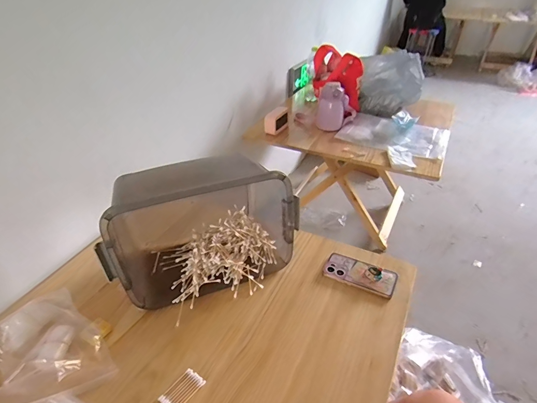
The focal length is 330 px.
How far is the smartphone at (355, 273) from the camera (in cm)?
75.6
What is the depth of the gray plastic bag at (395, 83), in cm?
150.1
